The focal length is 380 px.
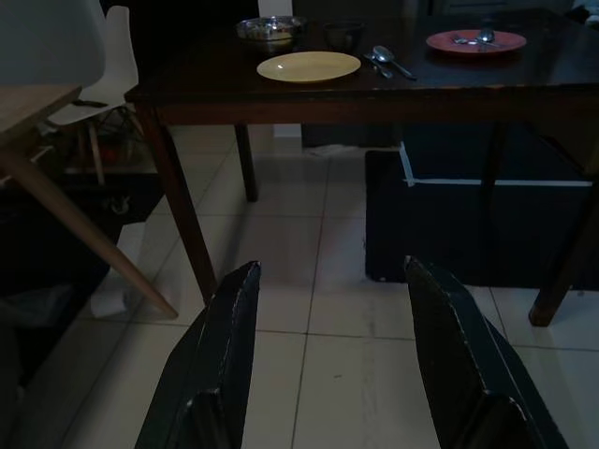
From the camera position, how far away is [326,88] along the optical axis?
27.79 inches

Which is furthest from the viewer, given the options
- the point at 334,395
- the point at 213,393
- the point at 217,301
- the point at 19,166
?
the point at 334,395

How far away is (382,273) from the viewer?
123.2cm

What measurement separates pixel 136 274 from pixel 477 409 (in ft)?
3.39

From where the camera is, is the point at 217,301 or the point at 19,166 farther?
the point at 19,166

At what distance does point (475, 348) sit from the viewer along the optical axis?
7.3 cm

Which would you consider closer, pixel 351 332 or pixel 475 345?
pixel 475 345

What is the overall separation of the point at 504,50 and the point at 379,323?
0.74m

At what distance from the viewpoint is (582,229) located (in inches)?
33.49

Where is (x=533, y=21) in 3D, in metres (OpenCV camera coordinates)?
(0.620, -0.542, 1.018)

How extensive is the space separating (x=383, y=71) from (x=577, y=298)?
2.984ft

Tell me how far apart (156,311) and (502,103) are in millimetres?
1068

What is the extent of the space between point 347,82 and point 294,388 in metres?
0.73

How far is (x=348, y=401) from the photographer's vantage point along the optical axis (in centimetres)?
92.3

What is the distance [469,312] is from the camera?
3.10 inches

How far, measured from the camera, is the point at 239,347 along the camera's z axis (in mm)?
83

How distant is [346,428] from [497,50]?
2.942 ft

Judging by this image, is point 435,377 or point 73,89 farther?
point 73,89

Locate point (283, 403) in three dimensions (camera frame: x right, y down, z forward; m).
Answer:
(-0.047, 0.444, 0.931)

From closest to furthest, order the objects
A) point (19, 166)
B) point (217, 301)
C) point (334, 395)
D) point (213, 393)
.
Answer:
1. point (213, 393)
2. point (217, 301)
3. point (19, 166)
4. point (334, 395)

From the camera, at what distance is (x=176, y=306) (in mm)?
1185

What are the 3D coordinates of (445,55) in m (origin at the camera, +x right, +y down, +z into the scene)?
(0.309, -0.361, 0.818)

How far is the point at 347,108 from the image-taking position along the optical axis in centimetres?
71.7
